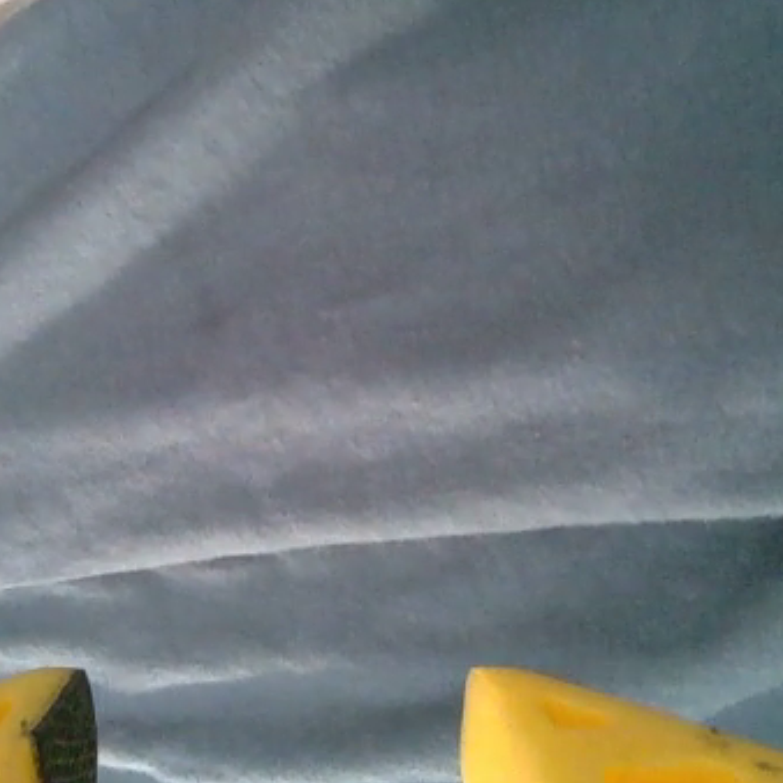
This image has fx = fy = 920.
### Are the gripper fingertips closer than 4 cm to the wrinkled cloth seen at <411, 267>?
No

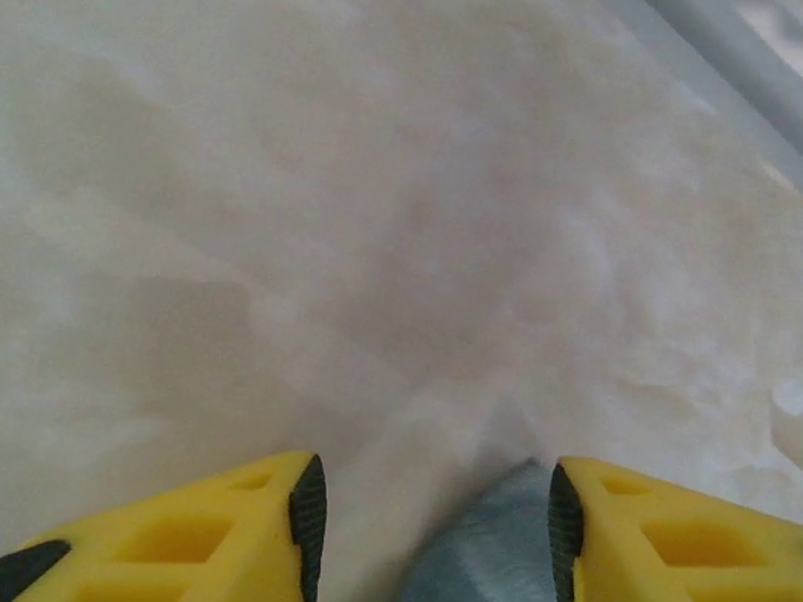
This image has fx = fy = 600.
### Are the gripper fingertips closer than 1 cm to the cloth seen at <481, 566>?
No

